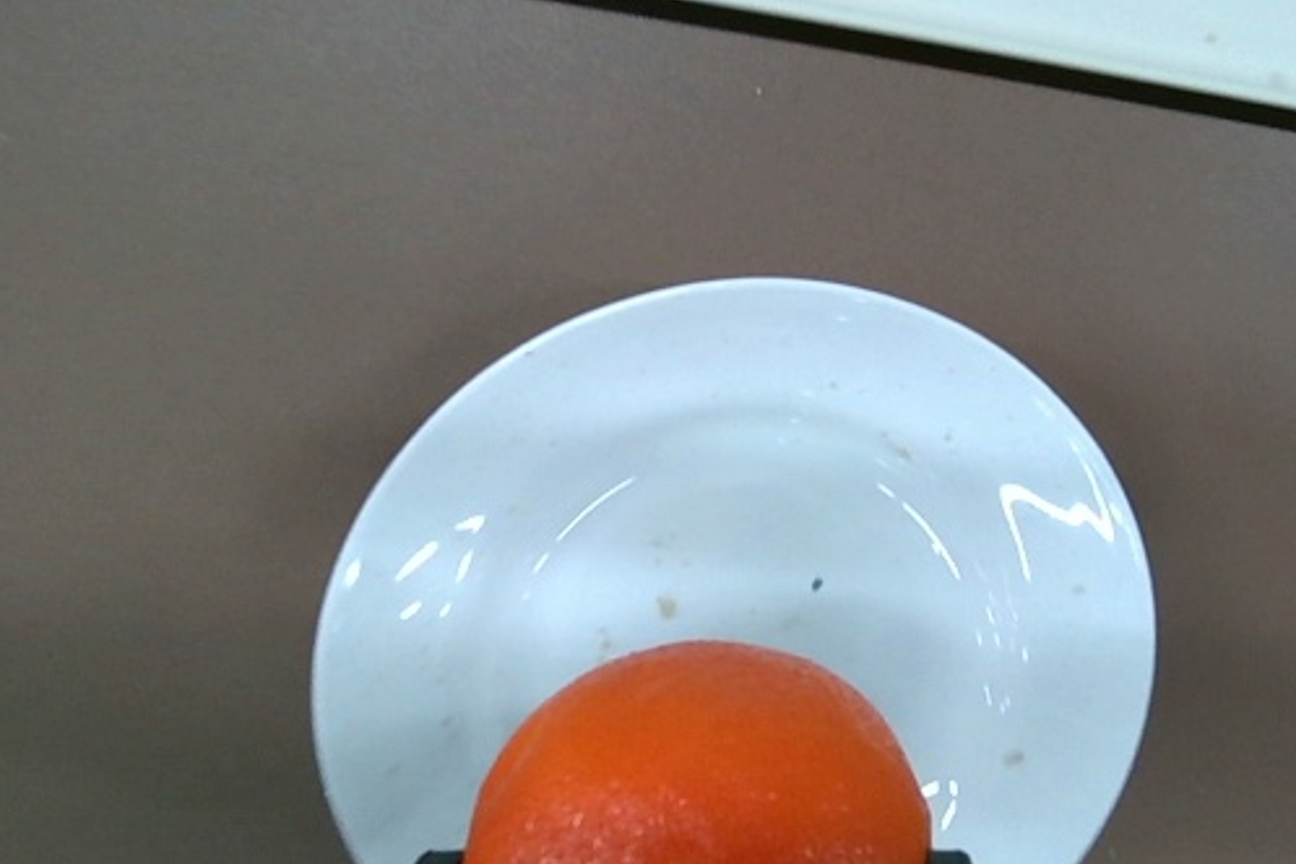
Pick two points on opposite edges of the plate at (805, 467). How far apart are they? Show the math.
Real span ≈ 21.4 cm
Edge pixels: (334, 573), (1152, 617)
Apparent span = √((1152 − 334)² + (617 − 573)²) = 819 px
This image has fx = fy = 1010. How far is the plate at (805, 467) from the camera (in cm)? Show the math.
Distance from the camera = focal length × real span / apparent span = 1010 × 21.4 / 819 = 26.4 cm
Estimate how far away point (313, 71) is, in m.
0.240
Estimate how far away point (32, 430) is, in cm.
25.2
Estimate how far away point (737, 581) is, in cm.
29.1
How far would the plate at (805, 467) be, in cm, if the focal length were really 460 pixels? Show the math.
Distance from the camera = focal length × real span / apparent span = 460 × 21.4 / 819 = 12.0 cm
